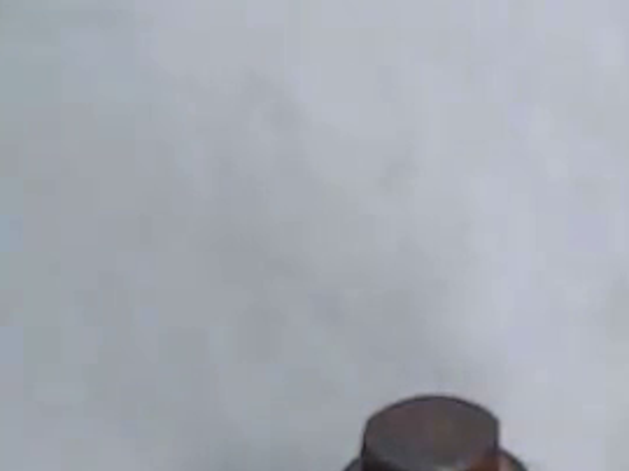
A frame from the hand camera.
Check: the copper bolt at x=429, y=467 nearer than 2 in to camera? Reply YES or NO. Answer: NO
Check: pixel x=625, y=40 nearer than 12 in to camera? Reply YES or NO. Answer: YES
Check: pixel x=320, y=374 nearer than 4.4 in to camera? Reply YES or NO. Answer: NO
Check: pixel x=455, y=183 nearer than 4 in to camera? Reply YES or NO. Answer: NO
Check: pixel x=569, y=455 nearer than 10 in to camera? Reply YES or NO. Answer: YES
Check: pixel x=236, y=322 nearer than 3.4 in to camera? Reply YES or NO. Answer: NO
